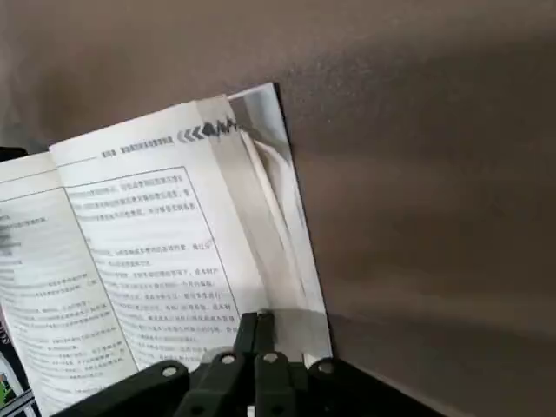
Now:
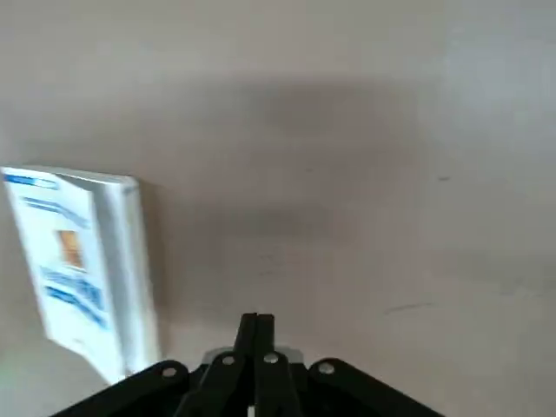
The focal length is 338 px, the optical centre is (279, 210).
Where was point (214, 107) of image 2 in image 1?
out of view
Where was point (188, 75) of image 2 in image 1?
out of view
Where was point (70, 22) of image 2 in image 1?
out of view
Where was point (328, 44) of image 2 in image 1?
out of view
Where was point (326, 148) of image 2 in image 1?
out of view
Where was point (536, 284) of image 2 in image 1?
out of view
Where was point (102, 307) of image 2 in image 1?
out of view
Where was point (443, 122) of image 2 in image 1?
out of view
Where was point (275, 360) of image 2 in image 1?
on the gripper
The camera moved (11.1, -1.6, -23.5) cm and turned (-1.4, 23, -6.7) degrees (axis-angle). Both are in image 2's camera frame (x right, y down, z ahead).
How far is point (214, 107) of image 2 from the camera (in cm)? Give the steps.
Match in image 1: out of view, so can't triangulate
Estimated depth ≈ 28.8 cm
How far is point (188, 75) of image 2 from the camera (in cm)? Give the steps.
Match in image 1: out of view, so can't triangulate
Estimated depth ≈ 28.7 cm
